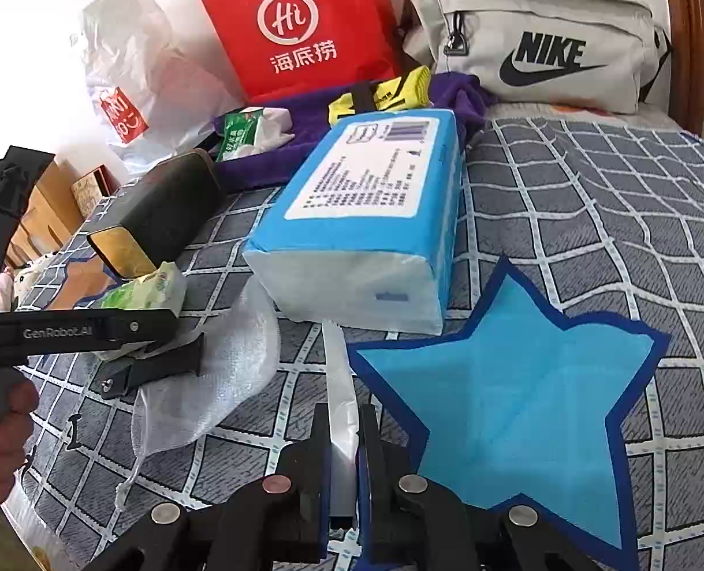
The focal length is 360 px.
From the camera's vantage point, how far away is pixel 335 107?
332mm

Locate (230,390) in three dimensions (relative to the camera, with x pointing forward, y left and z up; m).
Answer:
(0.172, 0.064, -0.054)

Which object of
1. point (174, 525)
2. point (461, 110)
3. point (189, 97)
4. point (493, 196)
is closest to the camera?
point (174, 525)

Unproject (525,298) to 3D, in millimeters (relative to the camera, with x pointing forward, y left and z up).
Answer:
(168, -89, -5)

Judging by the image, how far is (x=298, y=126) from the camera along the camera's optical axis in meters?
0.431

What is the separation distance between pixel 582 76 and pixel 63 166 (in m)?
1.215

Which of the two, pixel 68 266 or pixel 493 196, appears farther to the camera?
pixel 68 266

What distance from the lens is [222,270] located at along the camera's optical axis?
9.86 inches

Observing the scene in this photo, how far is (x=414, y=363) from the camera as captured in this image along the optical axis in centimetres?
15.7

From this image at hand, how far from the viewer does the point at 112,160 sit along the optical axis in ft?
2.402

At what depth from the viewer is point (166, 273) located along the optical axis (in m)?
0.223

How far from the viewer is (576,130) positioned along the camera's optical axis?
0.293 meters

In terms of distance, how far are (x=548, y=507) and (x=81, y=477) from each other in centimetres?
25.1

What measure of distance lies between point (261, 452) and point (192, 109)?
49.8cm

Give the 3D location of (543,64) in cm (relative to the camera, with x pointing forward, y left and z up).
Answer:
(31.7, -22.4, 26.9)

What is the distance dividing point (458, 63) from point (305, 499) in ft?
1.511

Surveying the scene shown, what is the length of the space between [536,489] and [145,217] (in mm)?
306

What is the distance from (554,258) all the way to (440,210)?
0.267 ft

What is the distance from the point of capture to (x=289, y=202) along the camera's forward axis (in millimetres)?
178

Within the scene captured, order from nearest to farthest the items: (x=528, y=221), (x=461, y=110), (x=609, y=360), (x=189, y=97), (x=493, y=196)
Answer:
(x=609, y=360), (x=528, y=221), (x=493, y=196), (x=461, y=110), (x=189, y=97)

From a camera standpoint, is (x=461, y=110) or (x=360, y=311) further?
(x=461, y=110)

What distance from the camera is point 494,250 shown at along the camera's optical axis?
0.198 meters

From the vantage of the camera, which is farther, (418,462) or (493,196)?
(493,196)
